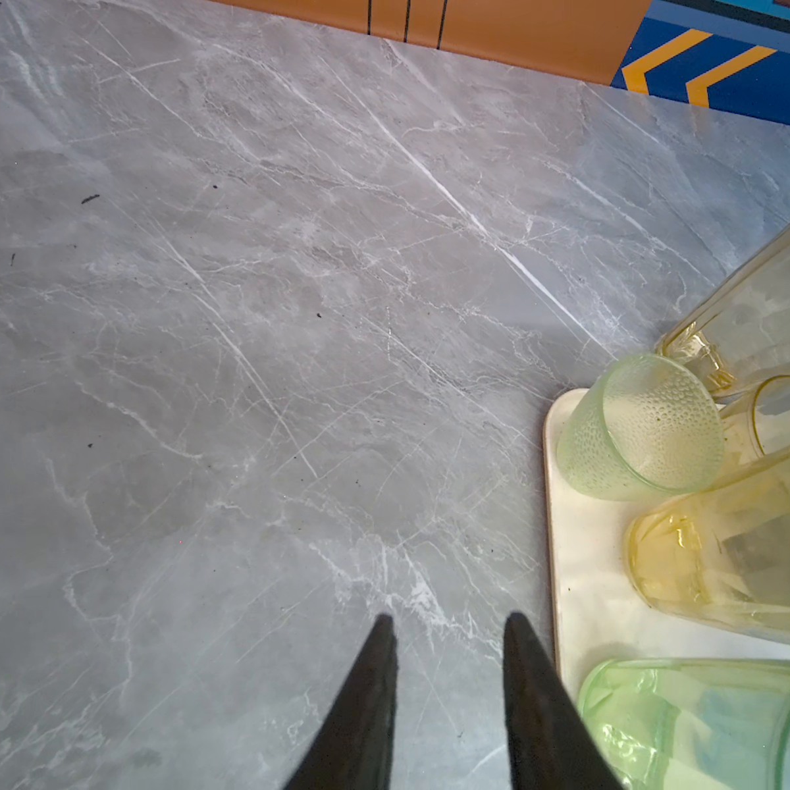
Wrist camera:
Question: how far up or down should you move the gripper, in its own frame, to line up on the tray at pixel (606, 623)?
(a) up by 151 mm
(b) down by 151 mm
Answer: (b) down by 151 mm

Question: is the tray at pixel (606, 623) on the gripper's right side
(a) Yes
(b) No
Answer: (a) Yes

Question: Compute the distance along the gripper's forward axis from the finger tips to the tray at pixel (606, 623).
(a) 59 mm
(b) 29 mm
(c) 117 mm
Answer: (c) 117 mm

